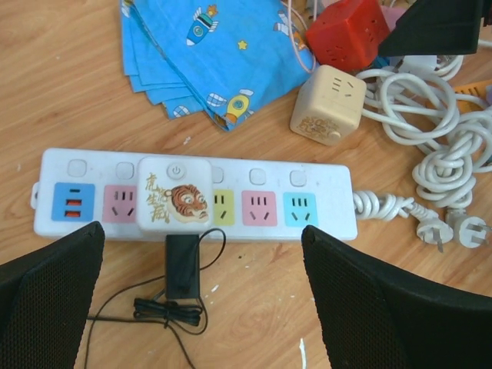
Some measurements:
Operator: If a cover slid in from the right edge of the image, would the tiger cube @ (x=175, y=181) be hidden after or before the plug @ (x=471, y=230)?
Robot: After.
Operator: Someone who gets it right says the plug @ (x=471, y=230) is on which side of the gripper in the camera view, right or left?
Robot: Right.
